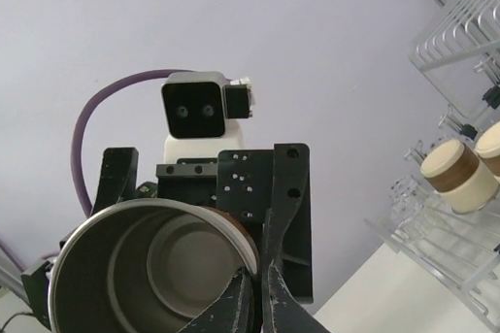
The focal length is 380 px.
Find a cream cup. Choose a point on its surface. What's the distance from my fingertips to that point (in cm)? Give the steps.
Where the fingertips would meet: at (259, 272), depth: about 14.9 cm
Cream cup: at (471, 186), depth: about 50.8 cm
Ahead = object depth - fingertip depth = 50.8 - 14.9 = 35.9 cm
Right of the fingertips: about 27.6 cm
Down from the fingertips: about -6.5 cm
Distance = sqrt(ahead^2 + right^2 + down^2) = sqrt(35.9^2 + 27.6^2 + (-6.5)^2) = 45.7 cm
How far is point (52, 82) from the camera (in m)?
0.734
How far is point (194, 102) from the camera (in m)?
0.261
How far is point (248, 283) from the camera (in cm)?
11.9
